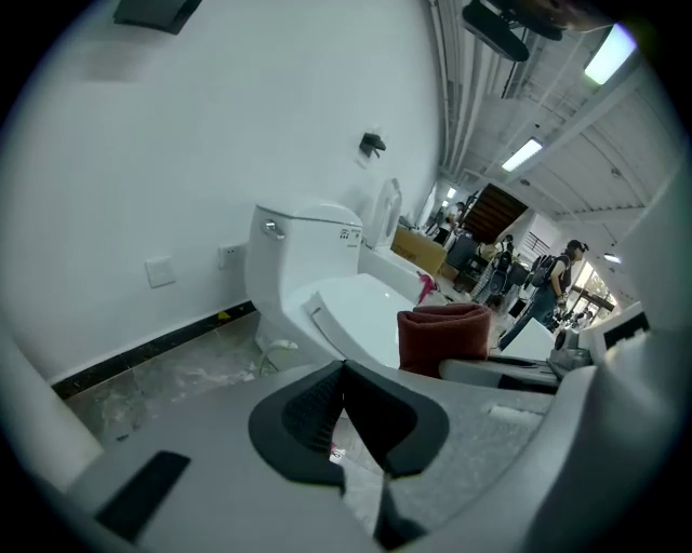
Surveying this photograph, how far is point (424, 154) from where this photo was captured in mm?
1919

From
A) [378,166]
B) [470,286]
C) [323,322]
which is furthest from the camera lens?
[470,286]

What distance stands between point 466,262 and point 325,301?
434.4cm

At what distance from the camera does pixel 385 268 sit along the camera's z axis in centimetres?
110.4

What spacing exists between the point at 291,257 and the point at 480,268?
4.367 m

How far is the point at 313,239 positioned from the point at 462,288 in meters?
3.794

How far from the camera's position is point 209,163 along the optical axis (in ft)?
1.077

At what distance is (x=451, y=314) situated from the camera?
134 millimetres

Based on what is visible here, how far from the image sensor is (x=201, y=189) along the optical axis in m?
0.353

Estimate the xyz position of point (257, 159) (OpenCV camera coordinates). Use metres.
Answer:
(-0.294, -0.407, 0.446)

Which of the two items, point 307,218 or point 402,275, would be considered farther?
point 402,275

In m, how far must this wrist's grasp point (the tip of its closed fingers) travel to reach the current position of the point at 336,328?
0.233

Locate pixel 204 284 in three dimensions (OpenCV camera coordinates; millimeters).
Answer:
(-525, 23, 508)

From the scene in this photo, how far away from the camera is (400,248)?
5.505ft

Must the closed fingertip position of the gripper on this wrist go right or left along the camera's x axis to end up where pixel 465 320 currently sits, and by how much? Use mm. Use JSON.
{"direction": "right", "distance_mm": 90}

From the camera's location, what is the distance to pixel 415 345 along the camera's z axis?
5.26 inches

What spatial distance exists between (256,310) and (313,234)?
2.087 feet

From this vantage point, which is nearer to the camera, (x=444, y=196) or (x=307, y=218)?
(x=307, y=218)

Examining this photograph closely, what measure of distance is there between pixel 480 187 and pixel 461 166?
3.292 ft

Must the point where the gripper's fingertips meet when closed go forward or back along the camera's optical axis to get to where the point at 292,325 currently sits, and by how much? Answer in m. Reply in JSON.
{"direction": "forward", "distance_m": 0.269}

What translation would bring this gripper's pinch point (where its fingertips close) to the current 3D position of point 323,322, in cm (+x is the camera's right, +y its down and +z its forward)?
(-5.5, 4.9, 25.8)

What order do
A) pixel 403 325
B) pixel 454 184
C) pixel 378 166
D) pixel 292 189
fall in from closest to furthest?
pixel 403 325 < pixel 292 189 < pixel 378 166 < pixel 454 184

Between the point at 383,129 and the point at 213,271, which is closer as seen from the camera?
the point at 213,271

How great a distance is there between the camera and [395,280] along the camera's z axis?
1.091 meters

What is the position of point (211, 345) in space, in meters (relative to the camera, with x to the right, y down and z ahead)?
(-0.569, 0.287, 0.559)

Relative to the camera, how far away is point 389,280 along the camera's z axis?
3.641ft

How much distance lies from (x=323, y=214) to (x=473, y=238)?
498.9 cm
